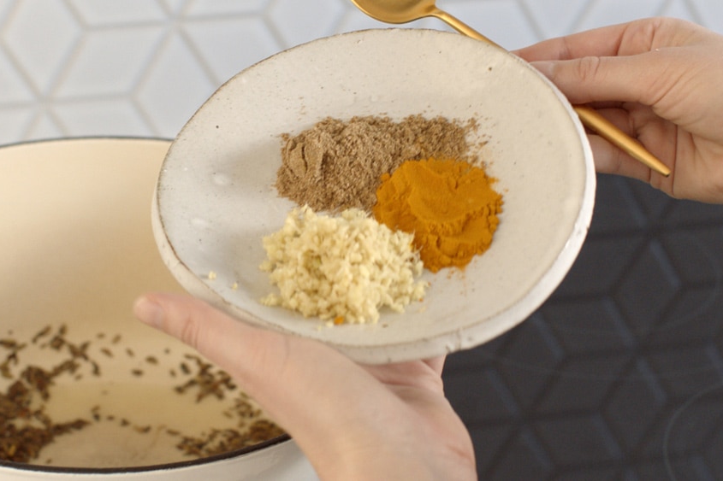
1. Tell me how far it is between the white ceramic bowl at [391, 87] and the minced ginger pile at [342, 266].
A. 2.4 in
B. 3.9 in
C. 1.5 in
B. 3.9 in
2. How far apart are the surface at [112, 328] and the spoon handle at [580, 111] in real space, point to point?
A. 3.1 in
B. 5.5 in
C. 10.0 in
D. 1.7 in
C. 10.0 in
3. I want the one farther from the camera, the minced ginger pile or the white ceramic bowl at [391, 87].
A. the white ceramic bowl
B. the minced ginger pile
A. the white ceramic bowl
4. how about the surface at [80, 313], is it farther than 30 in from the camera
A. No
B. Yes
A. No
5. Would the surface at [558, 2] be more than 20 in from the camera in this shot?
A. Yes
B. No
A. Yes
